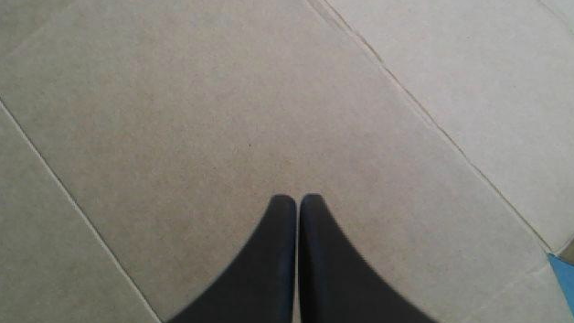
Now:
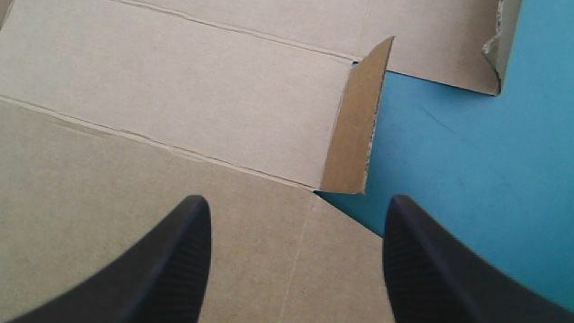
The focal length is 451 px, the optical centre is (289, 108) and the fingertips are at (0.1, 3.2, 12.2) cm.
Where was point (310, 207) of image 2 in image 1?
[531, 268]
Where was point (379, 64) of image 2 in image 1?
out of view
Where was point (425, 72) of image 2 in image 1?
out of view
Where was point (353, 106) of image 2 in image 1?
out of view
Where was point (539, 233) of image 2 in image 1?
out of view
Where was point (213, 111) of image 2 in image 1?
[474, 79]
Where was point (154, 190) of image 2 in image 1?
[352, 122]
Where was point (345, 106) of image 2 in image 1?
out of view
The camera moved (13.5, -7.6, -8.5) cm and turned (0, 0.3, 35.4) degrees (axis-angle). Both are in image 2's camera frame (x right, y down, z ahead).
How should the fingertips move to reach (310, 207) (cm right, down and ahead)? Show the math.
Match in image 1: (531, 268)
Lens distortion: small
Without the rotation = (531, 268) rotated by (0, -0.3, -35.4) degrees = (576, 99)
Parallax in x = 576 - 310 = 266 px
Pixels from centre = 576 - 289 = 287 px
Depth = (focal length * move right - pixels from centre * move ahead) / parallax = (451 * 13.5 - 287 * (-8.5)) / 266 = (6088.5 - (-2439.5)) / 266 = 8528 / 266 = 32.1 cm
Right of the camera = (x - centre x) * depth / focal length = (310 - 289) * 32.1 / 451 = 1.5 cm
Down from the camera = (y - centre y) * depth / focal length = (207 - 108) * 32.1 / 451 = 7.0 cm
From the fingertips = (right, down, depth) - fingertips = (1.5, 7.0, 32.1) - (0.1, 3.2, 12.2) = (1.4, 3.8, 19.9) cm
Between the fingers? no
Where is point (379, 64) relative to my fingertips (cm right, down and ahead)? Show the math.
Match in image 1: out of view, so can't triangulate
Depth: about 25.8 cm
Right of the camera = (x - centre x) * depth / focal length = (379 - 289) * 25.8 / 451 = 5.1 cm
Down from the camera = (y - centre y) * depth / focal length = (64 - 108) * 25.8 / 451 = -2.5 cm
From the fingertips = (right, down, depth) - fingertips = (5.1, -2.5, 25.8) - (0.1, 3.2, 12.2) = (5.0, -5.7, 13.6) cm
Between the fingers? no
